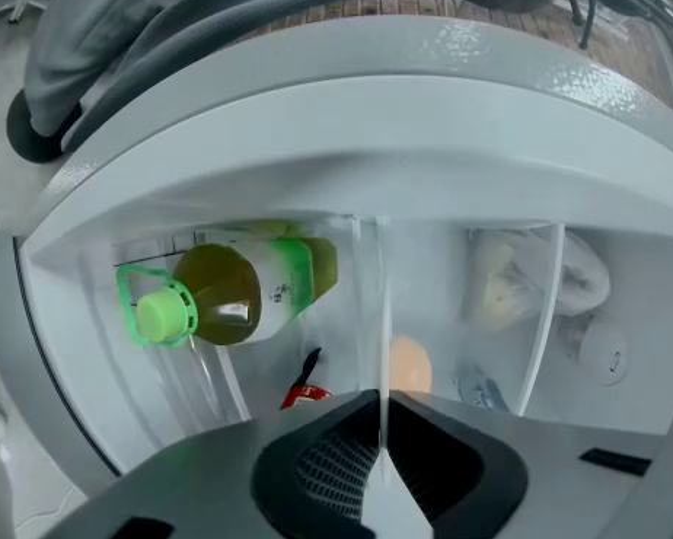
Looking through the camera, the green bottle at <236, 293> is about 0.15 m away.
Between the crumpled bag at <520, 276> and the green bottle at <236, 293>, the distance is 0.40 m.
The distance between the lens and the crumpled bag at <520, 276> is 0.29 m.
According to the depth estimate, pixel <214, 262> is 0.15 m from the camera.
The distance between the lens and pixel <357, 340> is 0.47 m.
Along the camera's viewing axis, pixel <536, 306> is 0.29 m out.
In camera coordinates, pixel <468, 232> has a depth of 0.42 m.
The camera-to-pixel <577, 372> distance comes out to 0.24 m.
